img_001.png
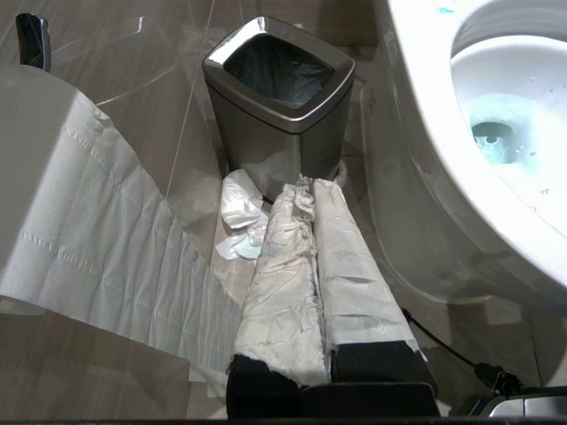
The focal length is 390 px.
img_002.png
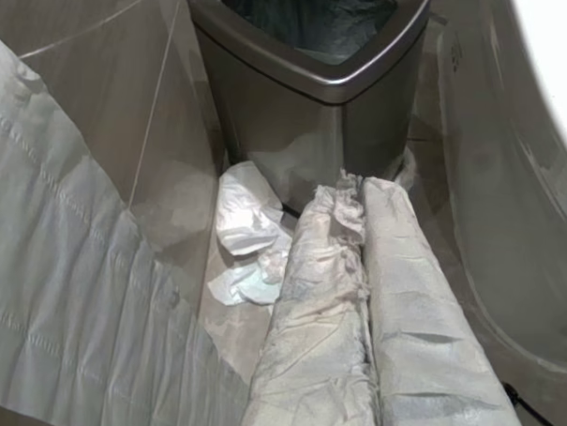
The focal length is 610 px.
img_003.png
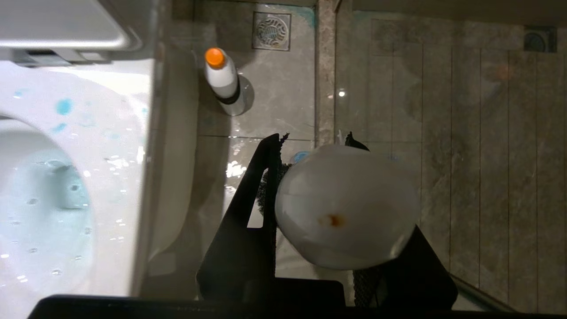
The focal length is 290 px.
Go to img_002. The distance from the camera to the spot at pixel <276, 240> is seven hundred ninety-six millimetres.
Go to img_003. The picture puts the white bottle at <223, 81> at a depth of five hundred sixteen millimetres.
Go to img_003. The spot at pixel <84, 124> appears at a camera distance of three hundred twenty-one millimetres.
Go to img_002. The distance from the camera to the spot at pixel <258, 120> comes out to six hundred ninety-nine millimetres.
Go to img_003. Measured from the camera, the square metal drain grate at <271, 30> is seven hundred fifty-nine millimetres away.
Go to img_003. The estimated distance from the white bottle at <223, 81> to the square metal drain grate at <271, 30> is three hundred twenty-five millimetres.
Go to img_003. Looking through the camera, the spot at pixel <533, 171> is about seven hundred seventy-two millimetres away.
